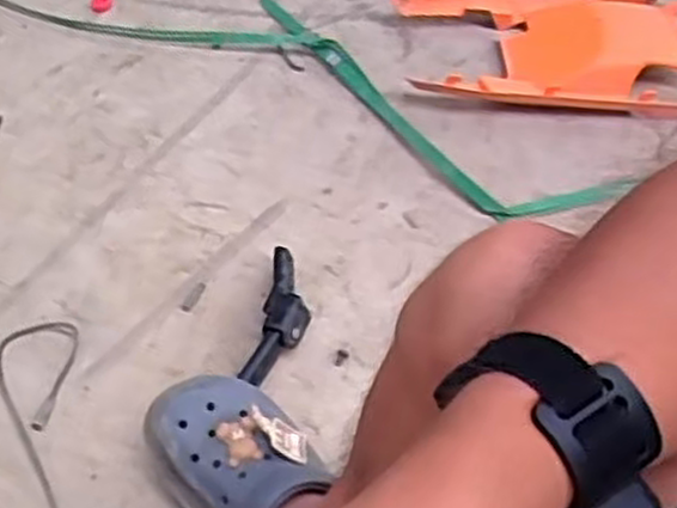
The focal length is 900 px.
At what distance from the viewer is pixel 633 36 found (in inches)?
50.78

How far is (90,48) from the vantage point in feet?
4.070

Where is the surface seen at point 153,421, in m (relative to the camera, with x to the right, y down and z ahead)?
(-0.158, 0.142, 0.763)

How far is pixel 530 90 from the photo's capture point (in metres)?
1.158

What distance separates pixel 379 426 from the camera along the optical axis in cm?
52.3

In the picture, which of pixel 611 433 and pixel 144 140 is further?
pixel 144 140

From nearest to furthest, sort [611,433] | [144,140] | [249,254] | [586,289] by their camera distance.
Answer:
[611,433]
[586,289]
[249,254]
[144,140]

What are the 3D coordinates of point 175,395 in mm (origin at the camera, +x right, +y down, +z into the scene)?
(-140, 120, 766)

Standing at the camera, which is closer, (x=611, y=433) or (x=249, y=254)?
(x=611, y=433)

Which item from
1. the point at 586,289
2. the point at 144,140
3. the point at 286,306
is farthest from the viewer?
the point at 144,140

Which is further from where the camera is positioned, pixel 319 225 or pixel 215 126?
pixel 215 126

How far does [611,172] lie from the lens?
3.629 ft

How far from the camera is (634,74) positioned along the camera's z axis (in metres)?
1.194

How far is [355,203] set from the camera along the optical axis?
3.484 ft

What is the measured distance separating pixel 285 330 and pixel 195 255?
0.164 m

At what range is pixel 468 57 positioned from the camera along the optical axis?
4.138 ft

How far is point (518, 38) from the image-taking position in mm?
1293

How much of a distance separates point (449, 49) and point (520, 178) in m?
0.276

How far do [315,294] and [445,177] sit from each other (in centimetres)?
22.8

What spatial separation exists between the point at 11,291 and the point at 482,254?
69.4 cm

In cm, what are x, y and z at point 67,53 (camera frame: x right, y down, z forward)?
(-38.2, -28.3, 122.7)

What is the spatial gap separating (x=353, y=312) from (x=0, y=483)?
1.271 ft

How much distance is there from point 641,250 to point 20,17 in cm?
117.9
